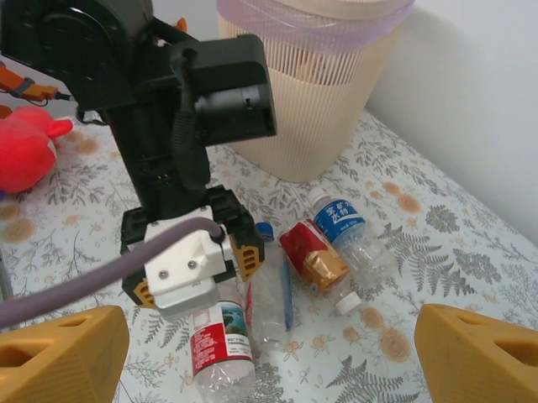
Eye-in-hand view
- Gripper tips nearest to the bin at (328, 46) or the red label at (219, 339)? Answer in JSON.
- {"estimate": "red label"}
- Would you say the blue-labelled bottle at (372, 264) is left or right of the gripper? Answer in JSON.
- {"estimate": "right"}
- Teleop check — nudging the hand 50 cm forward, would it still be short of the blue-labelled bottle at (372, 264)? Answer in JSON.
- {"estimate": false}
